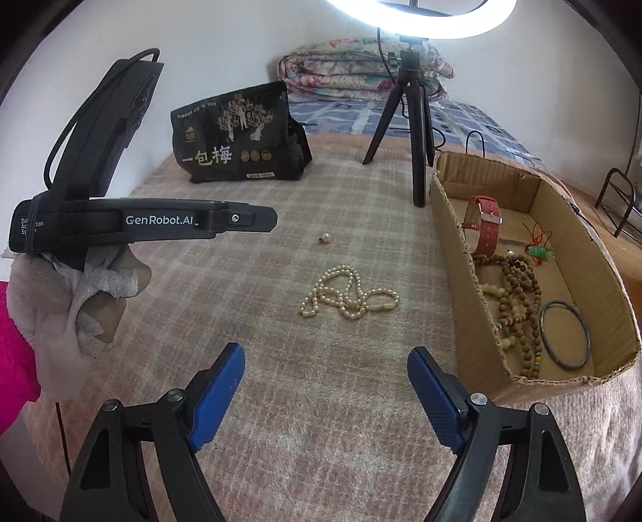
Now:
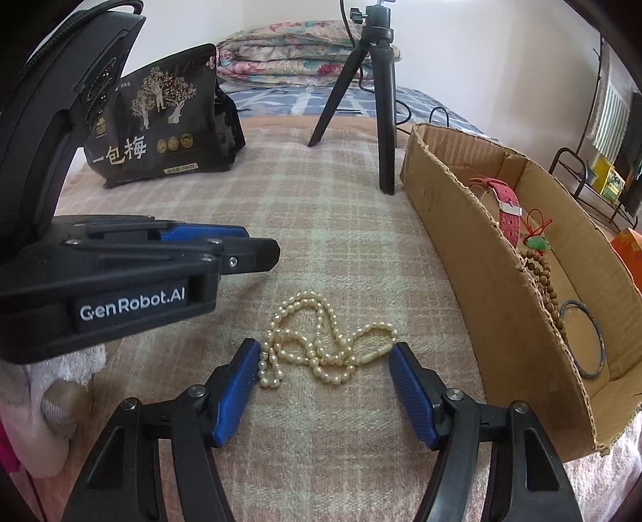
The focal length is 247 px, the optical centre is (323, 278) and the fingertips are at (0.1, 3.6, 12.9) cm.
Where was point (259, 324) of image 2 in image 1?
[311, 281]
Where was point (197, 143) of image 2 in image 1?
[274, 157]
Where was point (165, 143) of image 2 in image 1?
[248, 154]
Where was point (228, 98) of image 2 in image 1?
[297, 122]
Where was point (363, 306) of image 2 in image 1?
[380, 278]
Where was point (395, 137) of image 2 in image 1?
[427, 161]
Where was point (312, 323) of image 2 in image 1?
[344, 284]
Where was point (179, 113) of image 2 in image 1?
[260, 133]
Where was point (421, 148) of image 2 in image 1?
[433, 173]
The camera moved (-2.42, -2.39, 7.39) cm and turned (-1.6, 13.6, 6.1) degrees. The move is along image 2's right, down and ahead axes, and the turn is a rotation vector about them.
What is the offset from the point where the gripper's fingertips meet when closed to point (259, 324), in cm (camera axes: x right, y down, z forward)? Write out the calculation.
Match in image 1: (311, 281)
Lens distortion: small
Corrected for the turn = (311, 281) rotated by (1.6, -13.6, -6.1) degrees = (251, 279)
Parallax in y = 279 − 324 = -45 px
Pixels from centre = 279 − 278 = 1 px
Depth = (focal length × move down − pixels from centre × move ahead) ÷ parallax = (247 × (-2.39) − 1 × 7.39) ÷ (-45) = (-590.33 − 7.39) ÷ (-45) = -597.72 ÷ (-45) = 13.3 cm
Right of the camera ≈ -3.6 cm
Down from the camera ≈ 2.5 cm
Offset = (right, down, depth) − fingertips = (-3.6, 2.5, 13.3) − (0.1, 3.6, 12.9) = (-3.7, -1.1, 0.4) cm
Between the fingers? maybe
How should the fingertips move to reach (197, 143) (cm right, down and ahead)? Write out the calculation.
Match in image 1: (274, 157)
Lens distortion: too large to triangulate
Depth by eye ≈ 20.6 cm
Right of the camera ≈ -13.2 cm
Down from the camera ≈ -14.1 cm
Offset = (right, down, depth) − fingertips = (-13.2, -14.1, 20.6) − (0.1, 3.6, 12.9) = (-13.3, -17.7, 7.7) cm
Between the fingers? no
